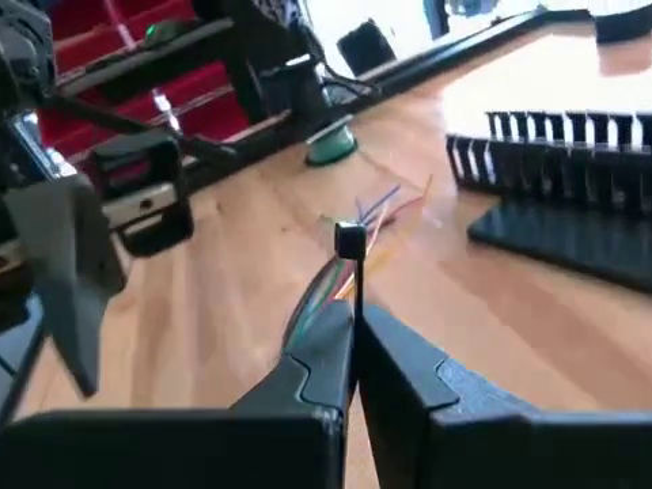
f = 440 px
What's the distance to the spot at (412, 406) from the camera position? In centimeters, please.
6.3 centimeters
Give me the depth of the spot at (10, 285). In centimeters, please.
17.0 centimeters
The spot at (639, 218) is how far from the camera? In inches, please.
9.7 inches
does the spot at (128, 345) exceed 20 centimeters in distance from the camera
yes
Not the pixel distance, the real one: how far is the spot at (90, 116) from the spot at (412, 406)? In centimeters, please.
55.3 centimeters
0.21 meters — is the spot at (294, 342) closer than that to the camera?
no
